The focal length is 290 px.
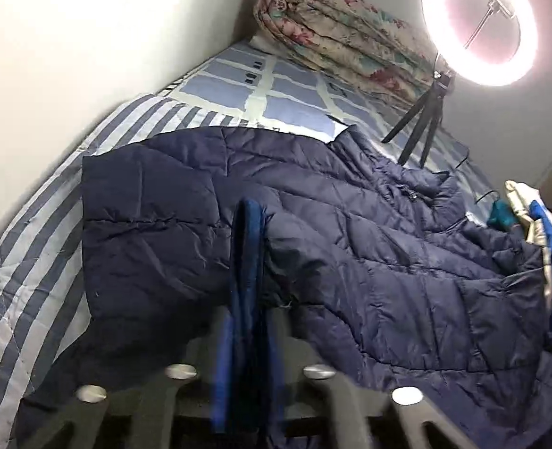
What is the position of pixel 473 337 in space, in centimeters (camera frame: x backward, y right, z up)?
(-22.8, 20.2, -10.7)

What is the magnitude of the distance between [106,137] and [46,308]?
0.632 feet

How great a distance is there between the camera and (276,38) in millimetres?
807

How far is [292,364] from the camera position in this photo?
0.079 m

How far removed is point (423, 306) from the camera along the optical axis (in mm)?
241

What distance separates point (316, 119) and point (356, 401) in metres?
0.500

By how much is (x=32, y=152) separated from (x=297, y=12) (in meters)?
0.871

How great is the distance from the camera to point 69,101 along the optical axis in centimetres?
21.2

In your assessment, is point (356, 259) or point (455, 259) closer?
point (356, 259)

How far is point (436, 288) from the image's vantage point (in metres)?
0.260

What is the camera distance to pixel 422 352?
0.204 metres

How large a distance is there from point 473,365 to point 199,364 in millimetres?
266

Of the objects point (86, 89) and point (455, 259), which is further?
point (455, 259)

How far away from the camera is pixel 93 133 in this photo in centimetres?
25.1

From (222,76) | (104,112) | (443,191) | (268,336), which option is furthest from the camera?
(222,76)

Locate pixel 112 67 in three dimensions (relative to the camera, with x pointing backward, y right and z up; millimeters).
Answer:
(-260, -181, 185)

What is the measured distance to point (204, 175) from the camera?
0.247 m

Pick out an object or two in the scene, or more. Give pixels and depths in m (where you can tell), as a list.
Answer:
- folded floral comforter (340, 32): 0.785 m
- small black tripod (425, 117): 0.480 m
- glowing ring light (481, 19)
- large navy quilted puffer coat (340, 250)
